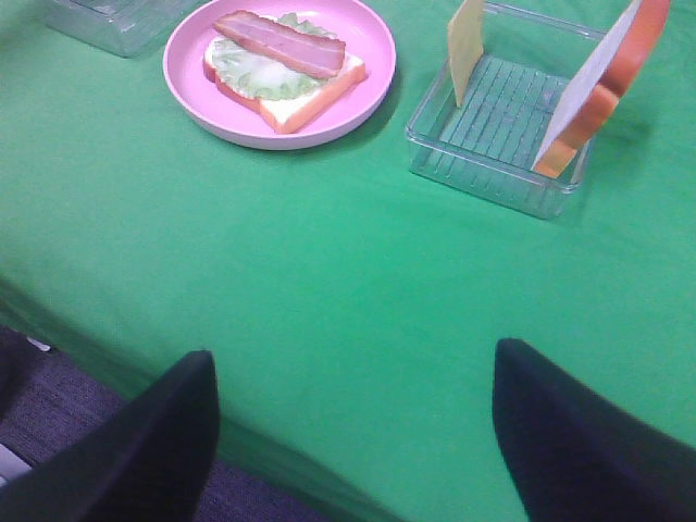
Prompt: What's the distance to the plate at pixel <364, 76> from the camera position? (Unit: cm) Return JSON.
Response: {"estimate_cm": 50.6}

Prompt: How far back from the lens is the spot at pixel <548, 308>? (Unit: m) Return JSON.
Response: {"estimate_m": 0.384}

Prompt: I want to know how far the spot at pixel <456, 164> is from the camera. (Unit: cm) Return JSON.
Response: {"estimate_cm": 42.4}

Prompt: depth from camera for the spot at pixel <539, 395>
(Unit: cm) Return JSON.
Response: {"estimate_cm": 9.5}

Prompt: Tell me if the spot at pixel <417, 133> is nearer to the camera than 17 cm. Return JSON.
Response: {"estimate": false}

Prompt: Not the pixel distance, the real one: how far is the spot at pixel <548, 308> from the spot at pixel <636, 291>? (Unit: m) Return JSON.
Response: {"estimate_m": 0.067}

